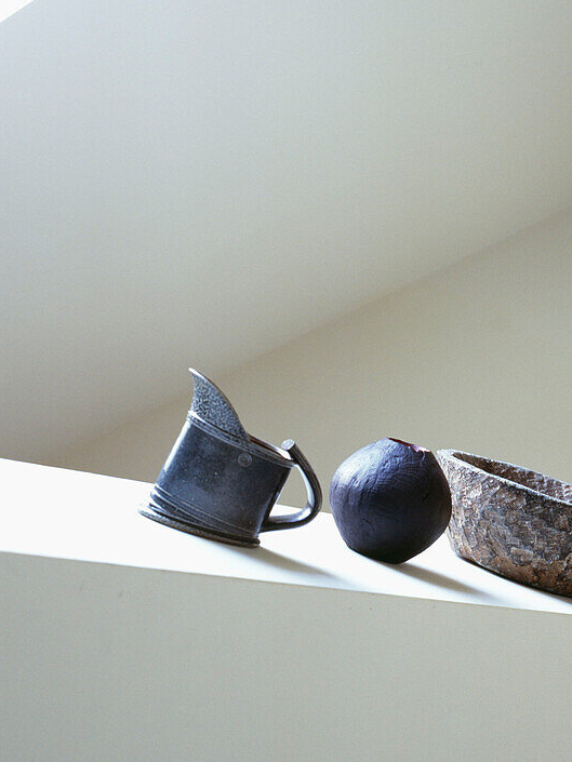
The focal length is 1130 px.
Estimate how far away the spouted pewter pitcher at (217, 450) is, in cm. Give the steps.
Endpoints: (171, 449), (322, 502)
Actual span ≈ 15.5 cm
Span in pixels = √((322 − 171)² + (502 − 449)²) = 160 px
Depth = focal length × actual span / span in pixels = 1130 × 15.5 / 160 = 109.5 cm
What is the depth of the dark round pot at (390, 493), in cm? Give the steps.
Endpoints: (391, 438), (391, 564)
Actual span ≈ 14.0 cm
Span in pixels = 564 − 438 = 126 px
Depth = focal length × actual span / span in pixels = 1130 × 14.0 / 126 = 125.6 cm
